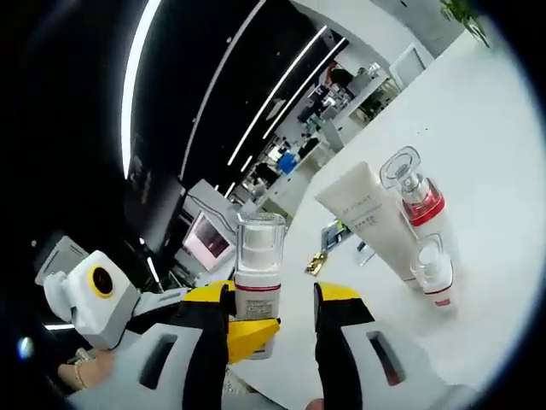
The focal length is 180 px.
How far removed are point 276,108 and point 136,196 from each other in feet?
17.975

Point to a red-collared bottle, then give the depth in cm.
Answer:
(415, 198), 10.5 cm

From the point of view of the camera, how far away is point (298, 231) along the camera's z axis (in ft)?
2.390

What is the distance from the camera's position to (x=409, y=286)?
164mm

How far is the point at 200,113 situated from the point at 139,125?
3.860 feet

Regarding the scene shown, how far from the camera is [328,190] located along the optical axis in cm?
14.8

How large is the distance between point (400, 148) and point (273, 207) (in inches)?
143.28

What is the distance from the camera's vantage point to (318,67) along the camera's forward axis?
4314 mm

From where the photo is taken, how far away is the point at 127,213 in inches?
32.64

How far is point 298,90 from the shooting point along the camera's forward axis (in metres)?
4.855

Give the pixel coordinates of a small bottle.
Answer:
(435, 273)

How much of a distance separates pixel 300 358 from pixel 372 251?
9.28 inches

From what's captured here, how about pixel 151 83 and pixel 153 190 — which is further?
pixel 151 83

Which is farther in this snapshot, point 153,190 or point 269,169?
point 269,169

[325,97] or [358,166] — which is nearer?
[358,166]

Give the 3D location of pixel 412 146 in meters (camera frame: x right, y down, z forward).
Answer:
(0.380, -0.159, 0.352)

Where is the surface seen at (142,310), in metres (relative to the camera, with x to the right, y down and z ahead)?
(-0.117, 0.096, 0.113)

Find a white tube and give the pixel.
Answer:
(368, 218)

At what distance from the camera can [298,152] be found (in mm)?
2837

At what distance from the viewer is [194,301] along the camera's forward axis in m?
0.080
